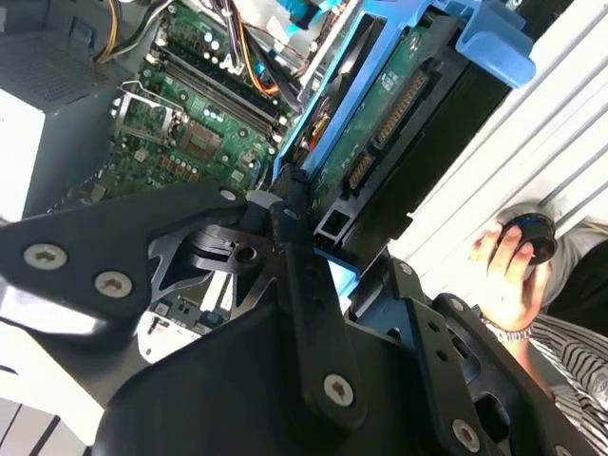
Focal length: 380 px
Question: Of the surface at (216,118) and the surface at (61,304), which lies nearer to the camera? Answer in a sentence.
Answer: Looking at the surface at (216,118) and the surface at (61,304), what sits nearer the lens is the surface at (61,304).

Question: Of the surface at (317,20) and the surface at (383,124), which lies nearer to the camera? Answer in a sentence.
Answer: Looking at the surface at (317,20) and the surface at (383,124), what sits nearer the lens is the surface at (383,124).

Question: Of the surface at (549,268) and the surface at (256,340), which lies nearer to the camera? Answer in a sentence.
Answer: Looking at the surface at (549,268) and the surface at (256,340), what sits nearer the lens is the surface at (256,340).

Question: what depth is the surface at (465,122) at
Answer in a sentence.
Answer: From where the picture was taken, the surface at (465,122) is about 0.099 metres away.

